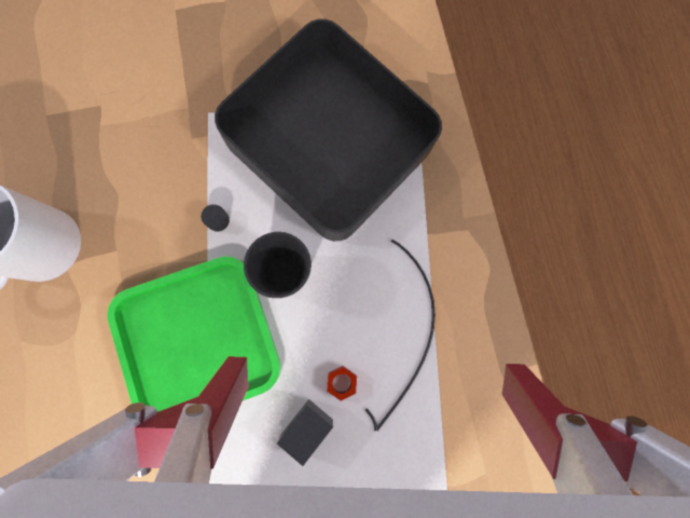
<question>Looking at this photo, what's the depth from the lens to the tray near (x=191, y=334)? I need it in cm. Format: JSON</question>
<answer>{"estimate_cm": 47.9}</answer>
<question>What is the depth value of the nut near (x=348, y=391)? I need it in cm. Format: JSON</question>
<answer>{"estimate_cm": 46.3}</answer>
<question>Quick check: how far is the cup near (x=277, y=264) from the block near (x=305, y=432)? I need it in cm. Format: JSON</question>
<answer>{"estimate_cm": 18.5}</answer>
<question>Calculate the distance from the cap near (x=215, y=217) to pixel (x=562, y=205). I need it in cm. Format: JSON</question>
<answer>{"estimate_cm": 116.2}</answer>
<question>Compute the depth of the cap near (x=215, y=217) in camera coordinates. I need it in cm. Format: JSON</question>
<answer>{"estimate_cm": 48.2}</answer>
